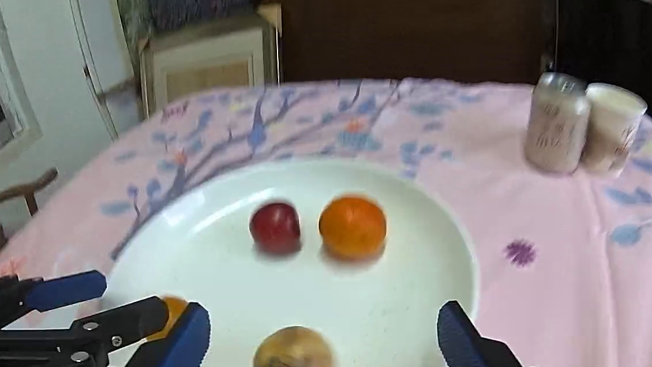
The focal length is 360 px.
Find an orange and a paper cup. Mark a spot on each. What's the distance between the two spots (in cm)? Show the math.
Orange: pixel (352, 224), depth ≈ 23.4 cm
Paper cup: pixel (615, 117), depth ≈ 25.3 cm
Gap in the image plane ≈ 28.7 cm
Depth gap = 25.3 − 23.4 = 1.9 cm
Distance = √(gap in the image plane² + depth gap²) = √(28.7² + 1.9²) = 28.8 cm
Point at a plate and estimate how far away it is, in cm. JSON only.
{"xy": [375, 313], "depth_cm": 21.8}
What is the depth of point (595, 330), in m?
0.177
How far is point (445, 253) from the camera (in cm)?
22.6
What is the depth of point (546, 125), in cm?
29.1
